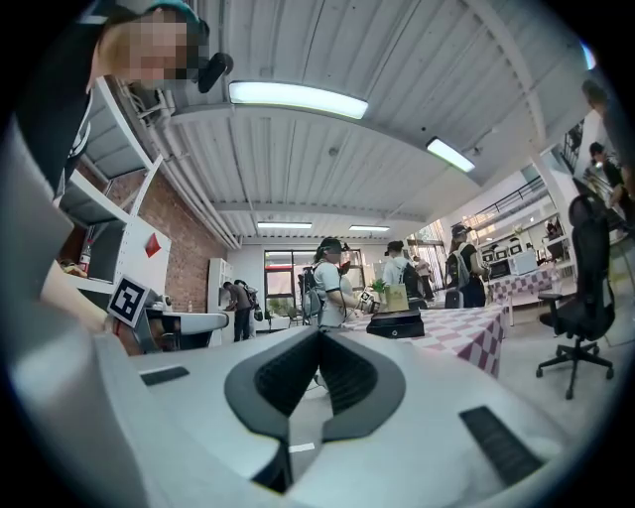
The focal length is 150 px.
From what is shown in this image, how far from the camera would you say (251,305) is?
3.451m

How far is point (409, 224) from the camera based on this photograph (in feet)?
14.633

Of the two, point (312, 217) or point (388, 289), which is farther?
point (312, 217)

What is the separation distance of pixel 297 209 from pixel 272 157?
130.9cm

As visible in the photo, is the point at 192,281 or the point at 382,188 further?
the point at 382,188

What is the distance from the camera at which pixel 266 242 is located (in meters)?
4.678

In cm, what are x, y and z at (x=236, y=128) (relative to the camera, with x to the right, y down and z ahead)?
(-101.5, -151.7, 142.2)

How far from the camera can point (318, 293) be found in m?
1.187

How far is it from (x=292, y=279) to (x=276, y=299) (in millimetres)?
807

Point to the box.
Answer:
(394, 323)

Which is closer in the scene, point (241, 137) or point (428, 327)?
point (428, 327)

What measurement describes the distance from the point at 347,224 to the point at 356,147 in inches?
104.03

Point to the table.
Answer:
[467, 323]

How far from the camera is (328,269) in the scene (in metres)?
1.222

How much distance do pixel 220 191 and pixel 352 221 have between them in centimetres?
339.6

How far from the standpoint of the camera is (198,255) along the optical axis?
260.2 cm

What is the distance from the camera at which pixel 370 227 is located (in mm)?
3806

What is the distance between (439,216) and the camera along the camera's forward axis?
3663 millimetres

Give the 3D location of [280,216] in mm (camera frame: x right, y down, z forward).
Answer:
(-948, -832, 3647)
